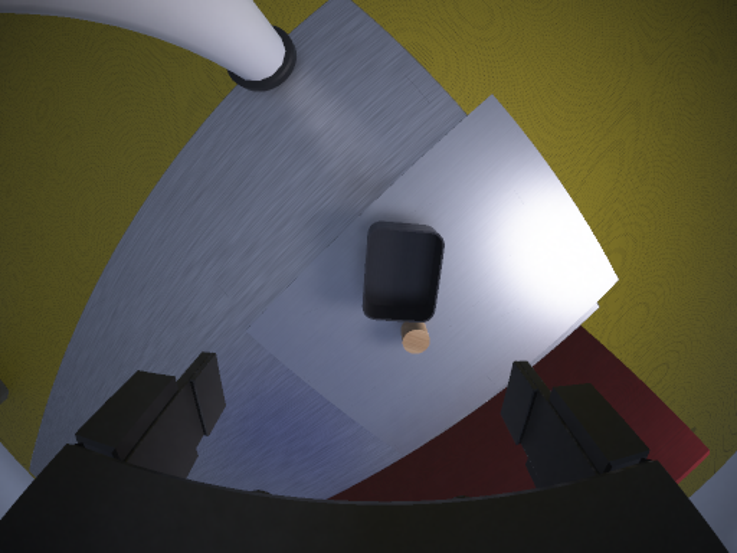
Input: Which is closest to the camera between the cylinder at column 415, row 337 and the spot at column 275, row 403?
Output: cylinder at column 415, row 337
Input: Compute the depth of the spot at column 357, row 257 in camera coordinates. In cm, please. No need to be exact. Just the number.
Output: 46
Input: State how much farther from the camera the spot at column 347, row 376 is than the spot at column 226, row 226. In cm, please. No need to be exact. Just the number.
Output: 7
Input: Taking the spot at column 431, row 124 as the reference, how far behind it is the spot at column 36, row 94 in depth (cm)? No need to be exact. Just the number.
Output: 64
Input: Can you tell me which is farther away, the spot at column 35, row 95 or the tray at column 402, row 271?
Output: spot at column 35, row 95
